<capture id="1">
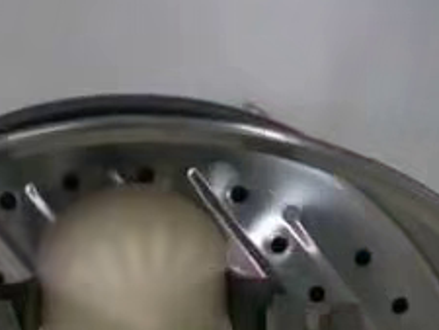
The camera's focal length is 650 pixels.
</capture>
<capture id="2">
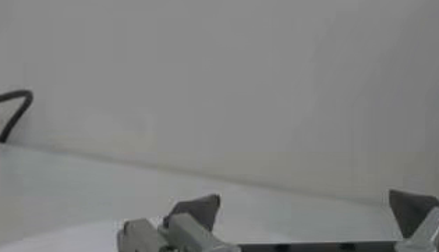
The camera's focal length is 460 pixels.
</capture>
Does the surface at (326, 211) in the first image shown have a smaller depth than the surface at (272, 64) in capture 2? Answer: yes
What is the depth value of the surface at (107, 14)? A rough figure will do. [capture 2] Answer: about 515 millimetres
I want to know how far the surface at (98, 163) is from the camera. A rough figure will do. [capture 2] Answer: about 537 millimetres
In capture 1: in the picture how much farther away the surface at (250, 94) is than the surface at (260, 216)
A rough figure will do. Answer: about 136 millimetres
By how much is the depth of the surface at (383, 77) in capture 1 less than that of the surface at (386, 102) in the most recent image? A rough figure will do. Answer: 152 millimetres
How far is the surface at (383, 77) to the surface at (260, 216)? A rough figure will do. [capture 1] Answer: about 185 millimetres
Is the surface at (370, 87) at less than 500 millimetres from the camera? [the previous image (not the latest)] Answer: yes
